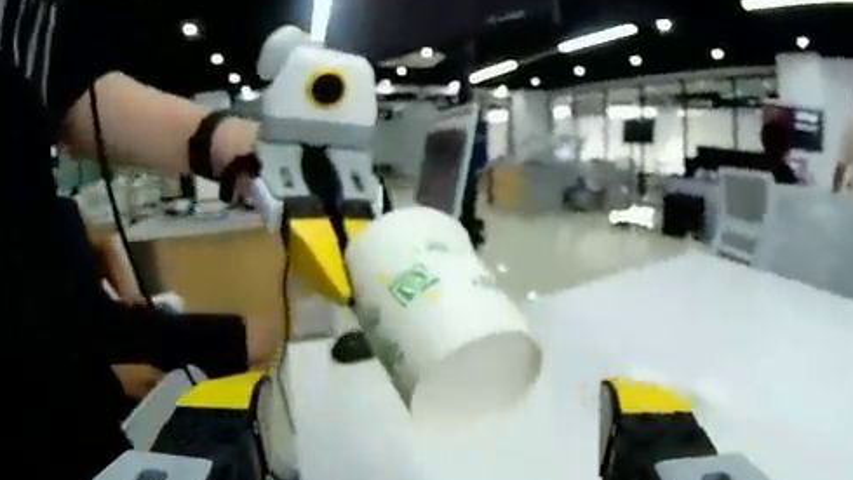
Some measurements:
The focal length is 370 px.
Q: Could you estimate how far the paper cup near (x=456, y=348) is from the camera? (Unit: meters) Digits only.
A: 0.116
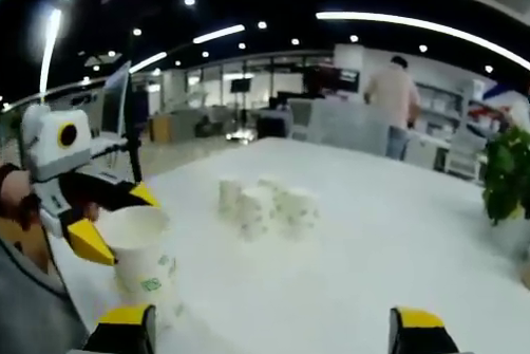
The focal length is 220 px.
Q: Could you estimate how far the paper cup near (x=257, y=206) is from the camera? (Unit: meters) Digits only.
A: 0.363
